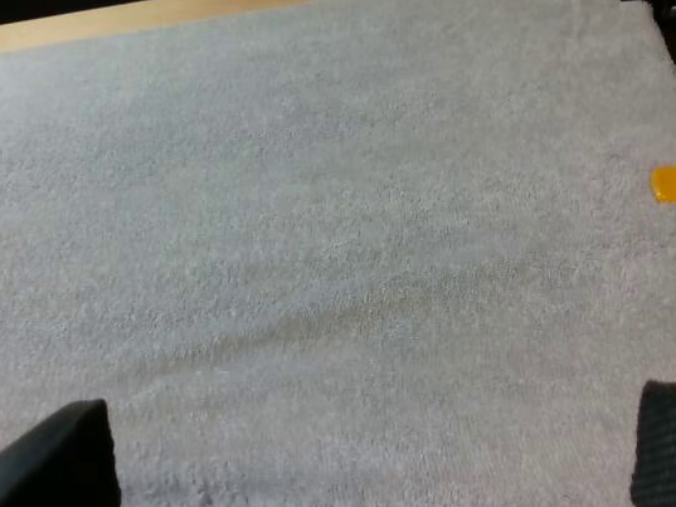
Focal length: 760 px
Q1. If you measured from the camera, would the spot at (384, 423) or the spot at (5, 346) be closer?
A1. the spot at (384, 423)

Q2. If you measured from the camera, would the spot at (300, 43) or the spot at (414, 501) be closer?
A2. the spot at (414, 501)

Q3. If you measured from the camera, would the spot at (121, 220) or the spot at (319, 45) be closer?
A3. the spot at (121, 220)

